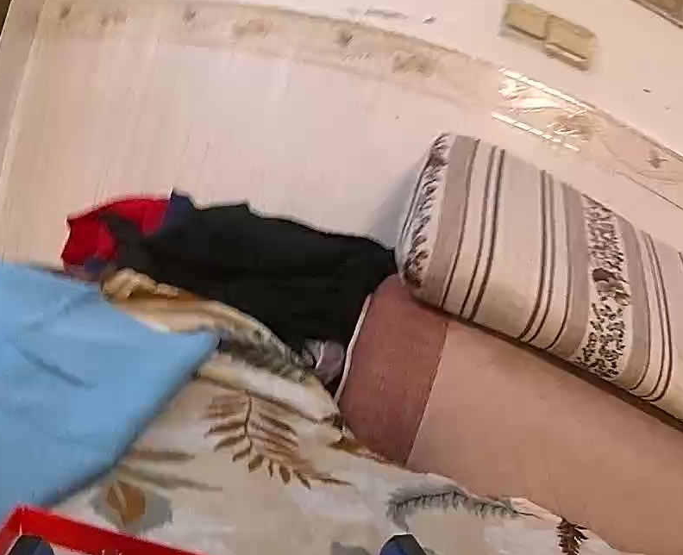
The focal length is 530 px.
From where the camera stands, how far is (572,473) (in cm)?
59.7

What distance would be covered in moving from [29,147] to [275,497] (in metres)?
0.952

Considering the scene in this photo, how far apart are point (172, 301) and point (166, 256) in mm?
122

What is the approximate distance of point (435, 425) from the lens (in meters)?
0.612

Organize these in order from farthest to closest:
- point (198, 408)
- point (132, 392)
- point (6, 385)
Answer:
point (198, 408) → point (132, 392) → point (6, 385)

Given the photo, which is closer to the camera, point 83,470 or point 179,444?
point 83,470

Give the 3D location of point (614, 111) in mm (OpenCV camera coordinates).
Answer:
(510, -327, 854)

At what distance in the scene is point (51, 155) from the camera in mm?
965

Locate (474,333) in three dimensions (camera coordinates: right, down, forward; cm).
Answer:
(16.6, 6.3, 64.3)

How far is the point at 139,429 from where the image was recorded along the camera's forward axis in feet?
1.320

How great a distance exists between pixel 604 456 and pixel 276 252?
20.88 inches

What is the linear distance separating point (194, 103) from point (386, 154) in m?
0.357

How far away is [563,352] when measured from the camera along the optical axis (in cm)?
59.4

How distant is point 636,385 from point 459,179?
335 mm

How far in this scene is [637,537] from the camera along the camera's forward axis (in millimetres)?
579

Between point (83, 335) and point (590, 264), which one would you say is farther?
point (590, 264)

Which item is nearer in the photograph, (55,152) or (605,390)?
(605,390)

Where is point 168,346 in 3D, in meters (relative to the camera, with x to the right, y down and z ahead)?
(-0.184, 0.071, 0.541)

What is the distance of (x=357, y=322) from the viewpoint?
71.8cm

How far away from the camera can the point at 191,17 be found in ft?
3.003

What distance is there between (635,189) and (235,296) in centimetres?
72.8

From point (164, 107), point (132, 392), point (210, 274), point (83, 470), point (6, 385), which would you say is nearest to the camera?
point (83, 470)

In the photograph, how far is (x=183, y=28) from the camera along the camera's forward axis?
3.010 ft
